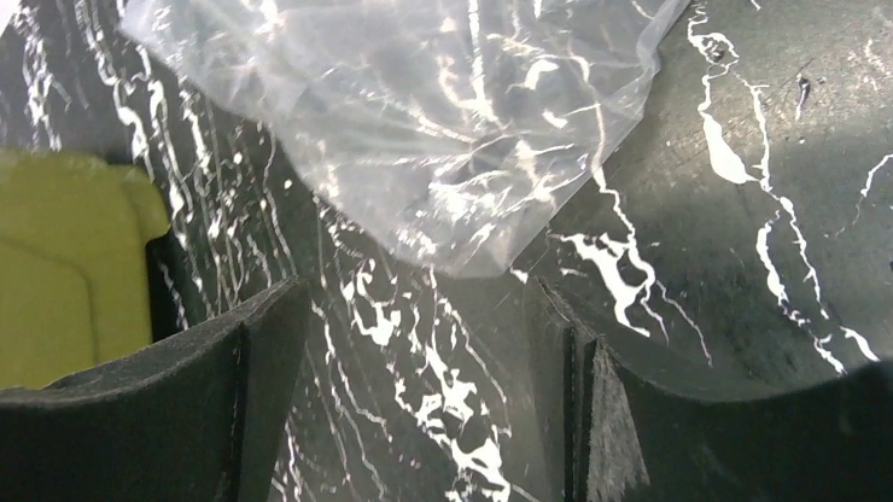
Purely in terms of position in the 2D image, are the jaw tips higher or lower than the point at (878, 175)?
lower

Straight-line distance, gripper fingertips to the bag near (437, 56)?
~13.2 centimeters

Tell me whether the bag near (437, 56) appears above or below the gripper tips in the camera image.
above

